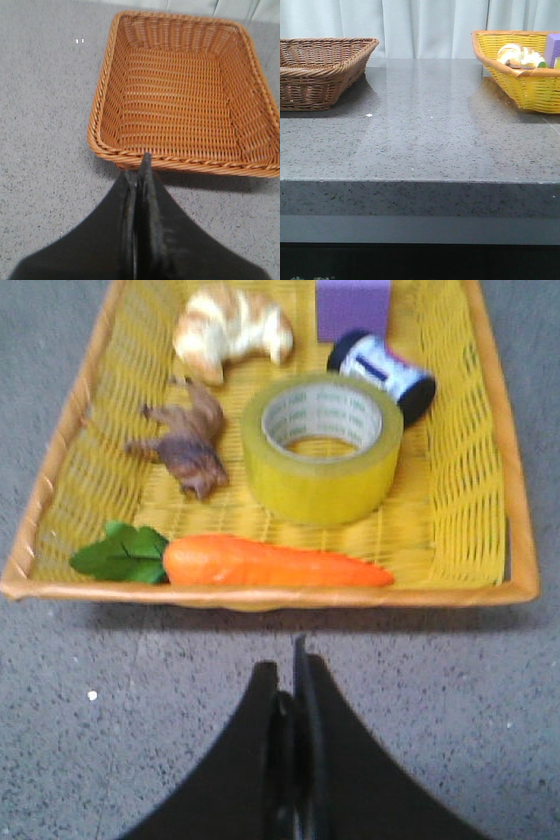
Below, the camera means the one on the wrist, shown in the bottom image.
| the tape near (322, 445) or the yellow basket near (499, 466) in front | the yellow basket |
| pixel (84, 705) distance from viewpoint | 34.2 cm |
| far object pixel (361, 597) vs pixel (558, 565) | pixel (558, 565) |
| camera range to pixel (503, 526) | 33.0 cm |
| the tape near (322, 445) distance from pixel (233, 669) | 19.3 cm |
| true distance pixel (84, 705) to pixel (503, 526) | 26.5 cm |
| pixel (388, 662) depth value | 34.8 cm |
